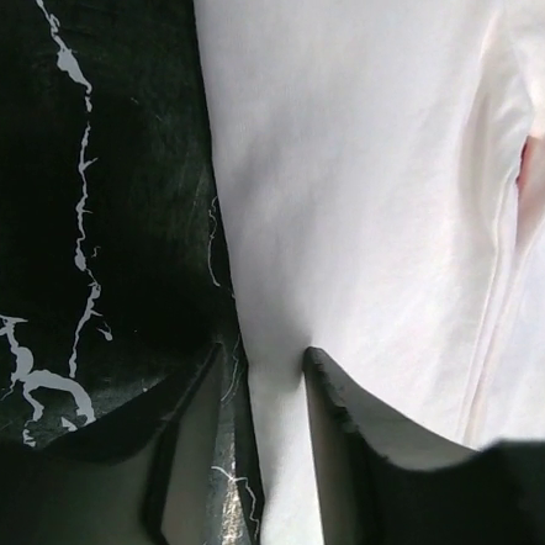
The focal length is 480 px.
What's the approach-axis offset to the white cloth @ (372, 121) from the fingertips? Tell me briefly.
Close to 41 mm.

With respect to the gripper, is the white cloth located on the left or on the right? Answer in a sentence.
The answer is right.

